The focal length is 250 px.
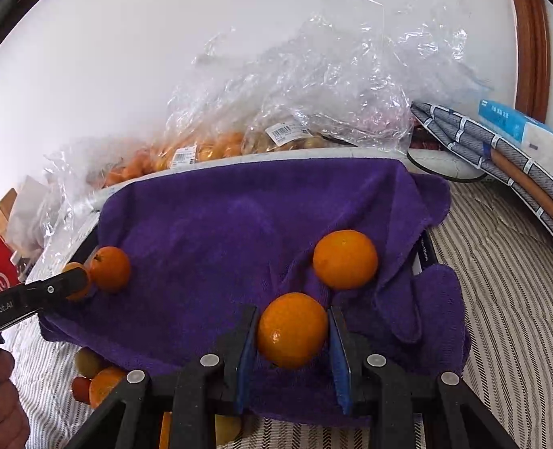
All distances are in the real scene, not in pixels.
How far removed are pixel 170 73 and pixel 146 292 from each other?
37.6 centimetres

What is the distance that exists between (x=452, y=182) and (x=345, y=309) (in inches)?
8.28

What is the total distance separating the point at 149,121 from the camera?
1.320ft

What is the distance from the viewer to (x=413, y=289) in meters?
0.13

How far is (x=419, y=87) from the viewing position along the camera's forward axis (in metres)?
0.20

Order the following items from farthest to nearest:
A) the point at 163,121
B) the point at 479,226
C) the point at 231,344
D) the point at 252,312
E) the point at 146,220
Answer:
the point at 163,121, the point at 146,220, the point at 479,226, the point at 252,312, the point at 231,344

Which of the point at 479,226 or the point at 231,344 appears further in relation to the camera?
the point at 479,226

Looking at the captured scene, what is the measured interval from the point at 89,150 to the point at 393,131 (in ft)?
1.44

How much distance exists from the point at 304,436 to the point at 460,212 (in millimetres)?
228

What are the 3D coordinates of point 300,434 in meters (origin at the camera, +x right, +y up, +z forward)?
(0.010, -0.105, 0.091)

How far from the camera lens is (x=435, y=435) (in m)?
0.04

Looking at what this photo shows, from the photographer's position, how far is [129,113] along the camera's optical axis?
40.3 centimetres

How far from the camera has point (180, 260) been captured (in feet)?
0.67

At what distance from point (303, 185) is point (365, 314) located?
0.14 m

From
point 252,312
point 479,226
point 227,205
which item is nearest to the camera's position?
point 252,312

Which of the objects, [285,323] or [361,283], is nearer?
[285,323]

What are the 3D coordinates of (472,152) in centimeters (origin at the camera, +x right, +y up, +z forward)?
(20.5, 8.4, 19.7)

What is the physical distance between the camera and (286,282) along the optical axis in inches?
6.21

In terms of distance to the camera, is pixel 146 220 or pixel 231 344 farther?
pixel 146 220

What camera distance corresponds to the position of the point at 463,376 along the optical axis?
90mm

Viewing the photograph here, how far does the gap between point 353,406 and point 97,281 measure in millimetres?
215

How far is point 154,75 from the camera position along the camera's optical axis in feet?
1.17

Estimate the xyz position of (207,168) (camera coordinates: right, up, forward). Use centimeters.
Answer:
(-7.7, 6.4, 26.6)
